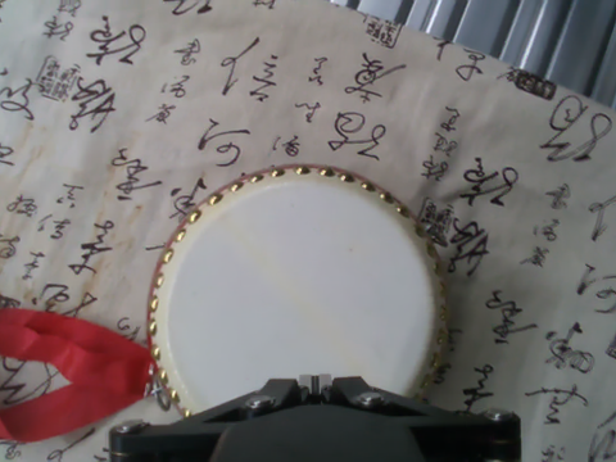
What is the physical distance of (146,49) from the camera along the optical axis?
1.416 feet

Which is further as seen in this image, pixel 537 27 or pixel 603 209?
pixel 537 27

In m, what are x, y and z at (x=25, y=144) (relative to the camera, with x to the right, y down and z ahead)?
(-0.203, -0.062, 0.424)

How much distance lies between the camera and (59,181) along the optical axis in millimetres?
421

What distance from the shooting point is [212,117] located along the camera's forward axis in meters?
0.426

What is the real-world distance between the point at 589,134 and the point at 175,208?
12.00 inches

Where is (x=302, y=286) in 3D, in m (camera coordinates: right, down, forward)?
(-0.003, 0.029, 0.303)

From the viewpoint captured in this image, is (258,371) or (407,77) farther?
(407,77)

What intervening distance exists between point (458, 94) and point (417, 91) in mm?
30

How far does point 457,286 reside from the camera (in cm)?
41.6

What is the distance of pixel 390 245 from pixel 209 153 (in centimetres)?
17.6

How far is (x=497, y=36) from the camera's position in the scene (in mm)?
445

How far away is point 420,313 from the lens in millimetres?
304

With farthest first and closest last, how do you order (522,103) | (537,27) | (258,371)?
(537,27), (522,103), (258,371)

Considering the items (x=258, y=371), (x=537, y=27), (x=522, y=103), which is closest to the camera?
(x=258, y=371)

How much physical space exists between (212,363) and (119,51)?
0.837ft

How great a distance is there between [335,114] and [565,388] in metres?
0.257

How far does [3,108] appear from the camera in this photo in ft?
1.396

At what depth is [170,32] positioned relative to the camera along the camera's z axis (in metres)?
0.431

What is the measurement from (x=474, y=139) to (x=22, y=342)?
34.5cm

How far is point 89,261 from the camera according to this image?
1.365 ft

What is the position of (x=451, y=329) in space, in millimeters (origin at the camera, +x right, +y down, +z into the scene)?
(103, 71, 415)
